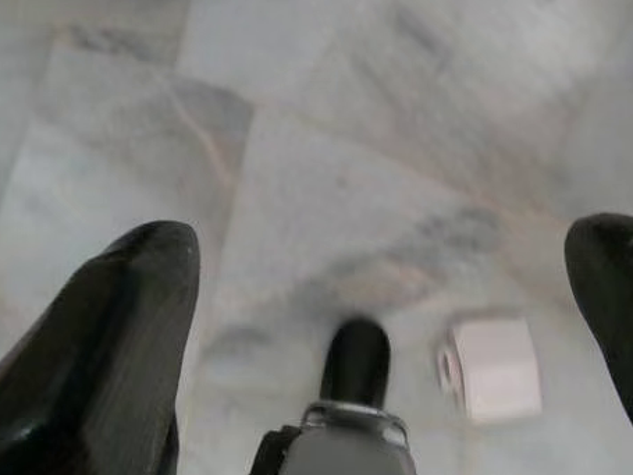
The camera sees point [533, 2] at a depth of 0.72 m.
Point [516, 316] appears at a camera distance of 0.65 m.
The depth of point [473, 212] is 0.68 m.
